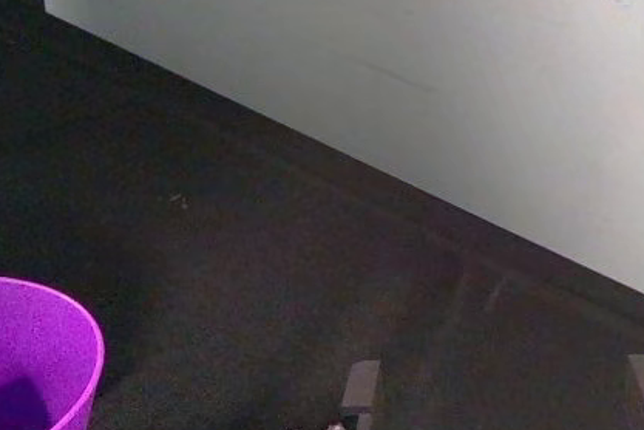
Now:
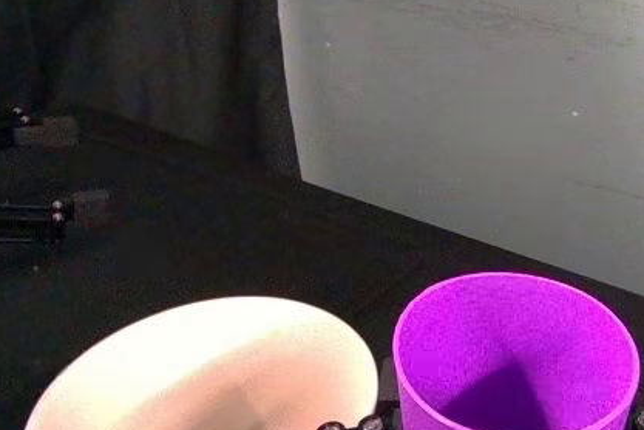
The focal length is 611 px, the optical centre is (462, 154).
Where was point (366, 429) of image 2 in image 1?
on the gripper
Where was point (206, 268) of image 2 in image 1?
out of view
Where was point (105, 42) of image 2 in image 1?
out of view
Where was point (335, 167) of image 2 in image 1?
[97, 9]
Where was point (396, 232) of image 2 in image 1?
[110, 67]
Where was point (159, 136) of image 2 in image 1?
out of view
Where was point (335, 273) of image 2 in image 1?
[7, 96]
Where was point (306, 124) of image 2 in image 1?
out of view
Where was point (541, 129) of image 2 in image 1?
out of view
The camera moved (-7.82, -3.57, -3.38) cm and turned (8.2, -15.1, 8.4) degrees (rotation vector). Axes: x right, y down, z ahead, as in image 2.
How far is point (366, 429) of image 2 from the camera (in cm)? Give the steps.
Match in image 1: it moves with the camera, so can't triangulate
Depth by eye ≈ 13.8 cm
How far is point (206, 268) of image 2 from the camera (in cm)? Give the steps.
Match in image 1: out of view, so can't triangulate
Depth by eye ≈ 48.2 cm
